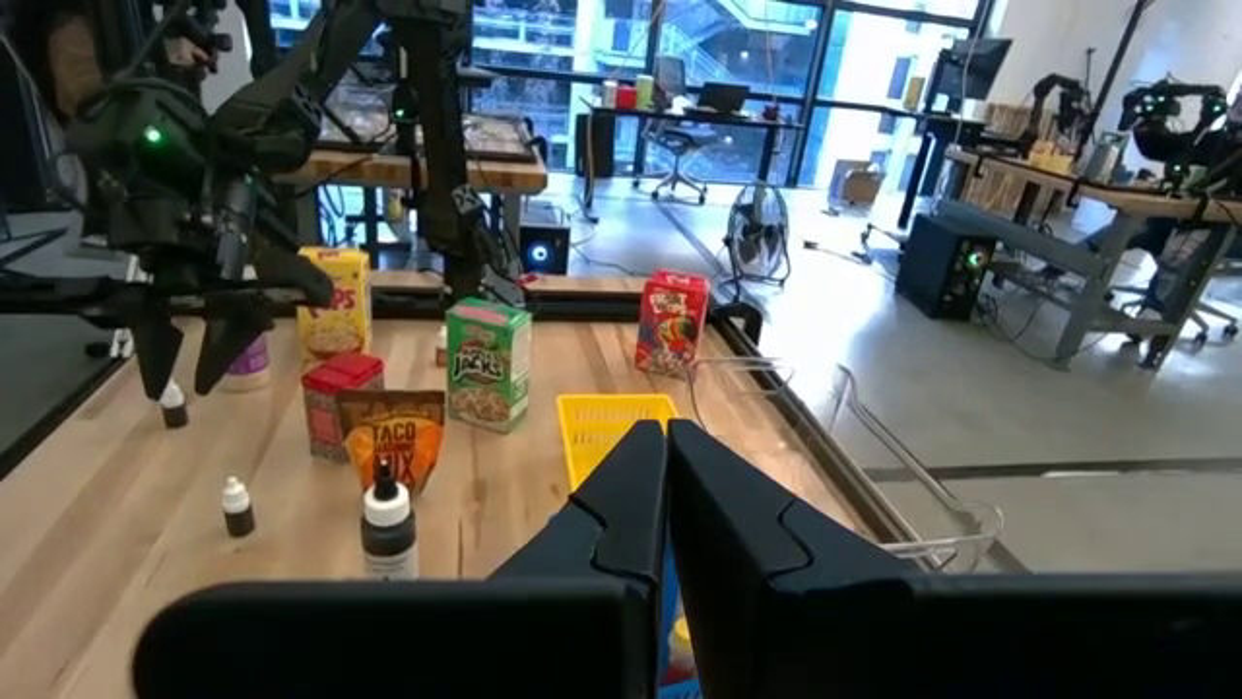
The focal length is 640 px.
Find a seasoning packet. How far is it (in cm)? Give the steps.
Position in the image: (391, 418)
Edge pixels: (346, 442), (439, 442)
Span in pixels = 439 − 346 = 93 px
True span ≈ 7.0 cm
Distance from the camera = focal length × true span / span in pixels = 640 × 7.0 / 93 = 48.2 cm
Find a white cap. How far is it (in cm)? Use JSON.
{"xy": [235, 498], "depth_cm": 46.6}
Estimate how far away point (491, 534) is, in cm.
51.1
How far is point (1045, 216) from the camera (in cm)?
334.9
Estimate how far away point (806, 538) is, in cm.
6.6
